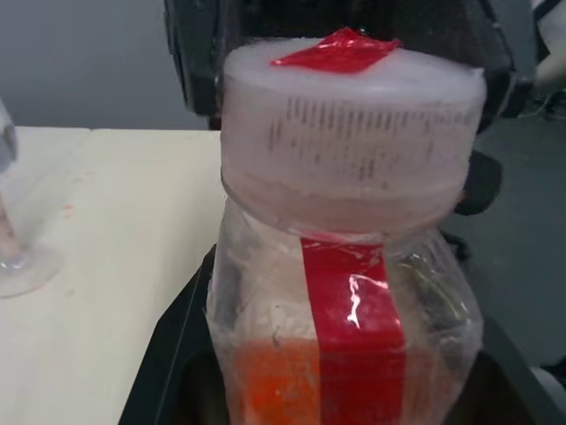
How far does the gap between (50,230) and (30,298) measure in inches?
3.67

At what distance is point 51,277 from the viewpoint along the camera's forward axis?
297mm

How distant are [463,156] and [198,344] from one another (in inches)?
2.17

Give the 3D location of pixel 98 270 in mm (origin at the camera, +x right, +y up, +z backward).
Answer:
(-162, -51, -309)

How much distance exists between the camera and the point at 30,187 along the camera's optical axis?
1.359 ft

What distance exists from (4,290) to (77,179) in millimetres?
190

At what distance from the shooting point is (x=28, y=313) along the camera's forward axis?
26.7 centimetres

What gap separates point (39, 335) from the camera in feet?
0.825

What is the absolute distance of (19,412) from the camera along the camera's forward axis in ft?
0.682

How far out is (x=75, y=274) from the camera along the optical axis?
30.3 centimetres

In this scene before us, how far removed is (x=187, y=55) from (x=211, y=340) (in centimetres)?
4.8

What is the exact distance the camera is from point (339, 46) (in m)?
0.059

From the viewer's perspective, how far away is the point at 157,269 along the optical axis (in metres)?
0.314

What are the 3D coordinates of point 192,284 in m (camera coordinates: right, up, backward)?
(-0.018, -0.014, -0.070)

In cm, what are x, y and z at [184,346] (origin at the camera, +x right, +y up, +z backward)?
(-1.7, -2.3, -6.0)

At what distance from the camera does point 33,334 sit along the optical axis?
253 millimetres
